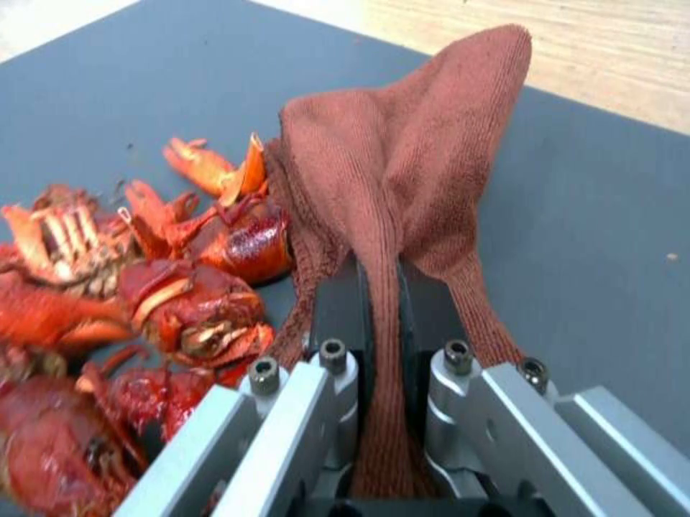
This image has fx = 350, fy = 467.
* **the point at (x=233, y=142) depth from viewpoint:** 20.1cm.
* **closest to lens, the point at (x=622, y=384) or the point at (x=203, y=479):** The point at (x=203, y=479).
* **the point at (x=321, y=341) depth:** 8.9cm.
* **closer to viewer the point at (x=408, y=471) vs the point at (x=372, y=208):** The point at (x=408, y=471).
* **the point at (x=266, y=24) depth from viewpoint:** 29.6cm.
